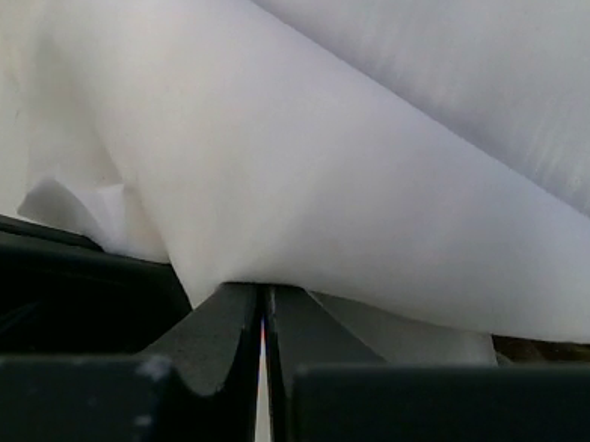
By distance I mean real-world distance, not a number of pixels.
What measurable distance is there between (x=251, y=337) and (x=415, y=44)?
0.265ft

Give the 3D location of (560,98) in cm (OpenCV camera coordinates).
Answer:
(5.6, -2.6, 12.5)

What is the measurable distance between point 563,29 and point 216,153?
9.1 centimetres

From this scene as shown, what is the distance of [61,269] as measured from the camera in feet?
0.360

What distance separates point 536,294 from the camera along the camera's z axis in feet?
0.467

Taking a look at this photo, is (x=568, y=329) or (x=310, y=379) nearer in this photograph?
(x=310, y=379)

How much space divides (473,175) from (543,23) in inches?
1.53

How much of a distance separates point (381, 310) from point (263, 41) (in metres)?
0.081

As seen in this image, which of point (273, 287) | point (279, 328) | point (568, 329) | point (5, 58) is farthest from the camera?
point (5, 58)

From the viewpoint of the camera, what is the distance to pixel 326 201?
0.521ft

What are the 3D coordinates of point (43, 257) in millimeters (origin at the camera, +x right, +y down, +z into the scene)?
(-46, 7, 107)

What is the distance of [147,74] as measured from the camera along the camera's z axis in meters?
0.168

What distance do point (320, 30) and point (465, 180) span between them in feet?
0.170

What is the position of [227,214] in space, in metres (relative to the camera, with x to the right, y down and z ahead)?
(-0.019, -0.002, 0.163)

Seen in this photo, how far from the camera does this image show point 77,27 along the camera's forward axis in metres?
0.176

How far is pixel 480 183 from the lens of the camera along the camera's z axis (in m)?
0.146

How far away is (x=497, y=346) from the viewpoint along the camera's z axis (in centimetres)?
15.0

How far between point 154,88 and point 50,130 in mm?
43

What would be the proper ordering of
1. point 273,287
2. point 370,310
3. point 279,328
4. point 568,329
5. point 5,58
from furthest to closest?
point 5,58 → point 370,310 → point 568,329 → point 273,287 → point 279,328

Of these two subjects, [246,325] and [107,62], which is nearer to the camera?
[246,325]

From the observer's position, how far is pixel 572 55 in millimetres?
124

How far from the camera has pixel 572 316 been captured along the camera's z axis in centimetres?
13.9

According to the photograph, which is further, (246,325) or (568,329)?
(568,329)
